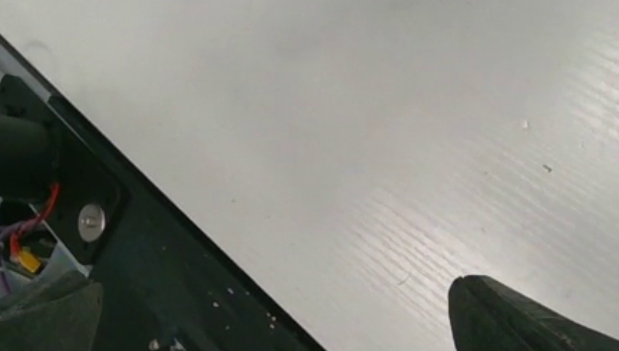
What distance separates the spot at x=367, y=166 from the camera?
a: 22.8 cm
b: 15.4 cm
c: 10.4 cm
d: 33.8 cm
d
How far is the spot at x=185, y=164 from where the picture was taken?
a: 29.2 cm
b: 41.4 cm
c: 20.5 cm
b
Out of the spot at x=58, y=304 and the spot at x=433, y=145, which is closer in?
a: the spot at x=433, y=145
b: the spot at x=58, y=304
b
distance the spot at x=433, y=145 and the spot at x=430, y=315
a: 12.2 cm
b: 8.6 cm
b
